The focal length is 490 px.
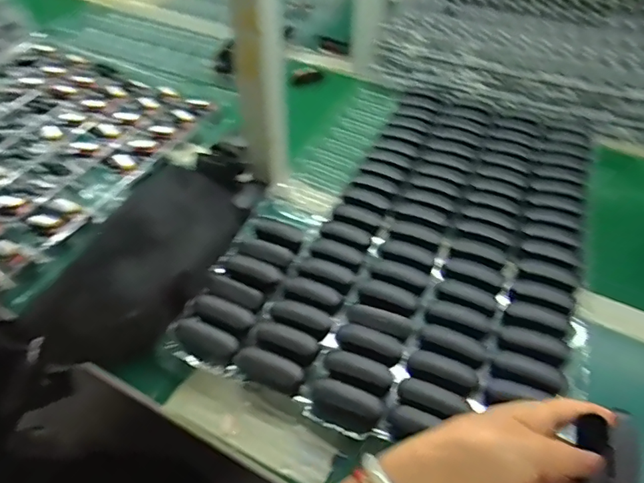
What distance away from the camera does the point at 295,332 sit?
489 millimetres

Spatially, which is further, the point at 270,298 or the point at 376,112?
the point at 376,112

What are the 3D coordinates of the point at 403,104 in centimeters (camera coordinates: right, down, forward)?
(13.3, -22.4, 78.9)

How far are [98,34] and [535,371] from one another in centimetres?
98.6

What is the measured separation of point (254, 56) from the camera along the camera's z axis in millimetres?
527

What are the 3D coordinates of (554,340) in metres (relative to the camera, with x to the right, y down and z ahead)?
(0.229, 0.098, 0.486)

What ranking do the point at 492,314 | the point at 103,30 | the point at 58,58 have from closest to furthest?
the point at 492,314, the point at 58,58, the point at 103,30

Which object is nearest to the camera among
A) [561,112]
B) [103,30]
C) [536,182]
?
[536,182]

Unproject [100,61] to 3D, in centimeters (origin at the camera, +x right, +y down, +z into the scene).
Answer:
(-40.5, -32.9, 87.9)

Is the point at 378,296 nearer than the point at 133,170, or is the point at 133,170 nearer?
the point at 378,296

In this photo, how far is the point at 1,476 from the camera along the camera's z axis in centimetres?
58.8

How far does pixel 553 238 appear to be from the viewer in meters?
0.582

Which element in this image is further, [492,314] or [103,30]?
[103,30]

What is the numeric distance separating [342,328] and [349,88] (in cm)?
49.3

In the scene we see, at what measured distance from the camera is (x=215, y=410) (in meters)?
0.470

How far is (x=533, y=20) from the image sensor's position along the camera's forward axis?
0.862 metres

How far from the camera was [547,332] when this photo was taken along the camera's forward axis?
493mm

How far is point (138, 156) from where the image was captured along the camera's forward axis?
2.247 feet

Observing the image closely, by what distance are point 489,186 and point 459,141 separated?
0.336ft

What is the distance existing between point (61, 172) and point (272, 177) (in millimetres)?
303

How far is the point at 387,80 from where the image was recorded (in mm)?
849

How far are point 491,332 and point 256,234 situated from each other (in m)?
0.282

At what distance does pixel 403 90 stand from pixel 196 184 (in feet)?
1.381
